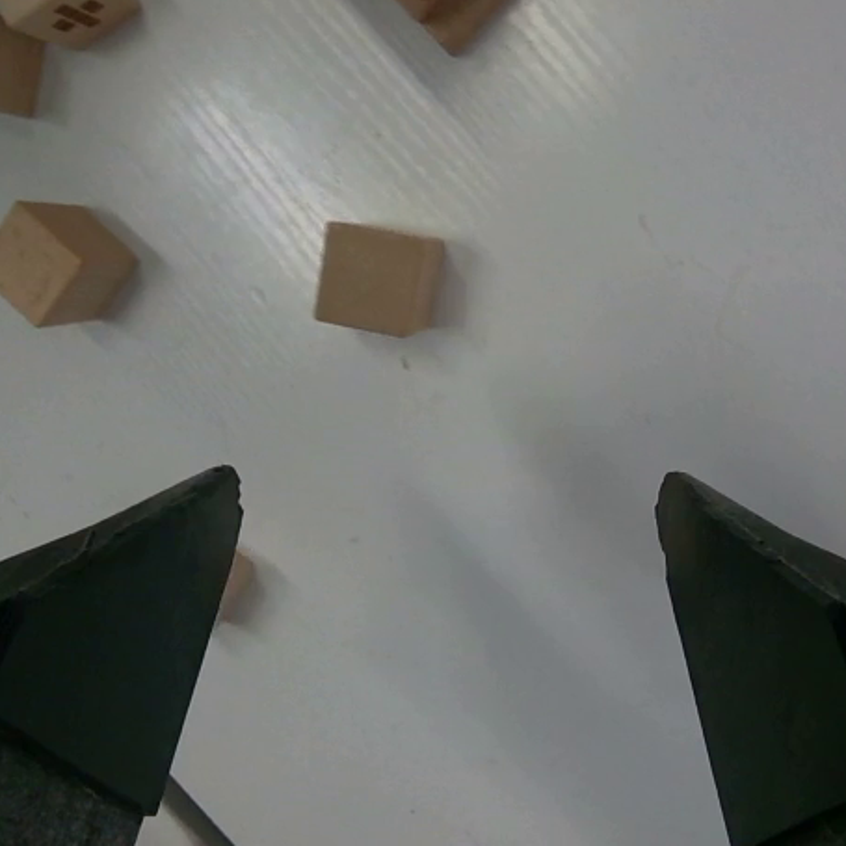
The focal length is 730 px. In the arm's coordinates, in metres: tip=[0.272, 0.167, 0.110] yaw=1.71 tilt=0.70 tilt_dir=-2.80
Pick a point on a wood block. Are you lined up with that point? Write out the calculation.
Wood block: at (380, 277)
Spot straight below the gripper: (510, 396)
Offset right in the picture ≈ -0.035 m
Offset up in the picture ≈ 0.039 m
Picture right, in the arm's axes = (cos(yaw), sin(yaw)) = (cos(1.71), sin(1.71)) = (-0.139, 0.990)
Picture up, in the arm's axes = (-sin(yaw), cos(yaw)) = (-0.990, -0.139)
Move = offset right × picture right + offset up × picture up = -0.035 × (-0.139, 0.990) + 0.039 × (-0.990, -0.139) = (-0.034, -0.040) m
Goal = tip + move = (0.272, 0.167) + (-0.034, -0.040) = (0.238, 0.127) m
Distance to move = √((-0.034)² + (-0.040)²) = 0.052 m
Lined up (within 0.02 m)? 0.052 ≥ 0.02, so no
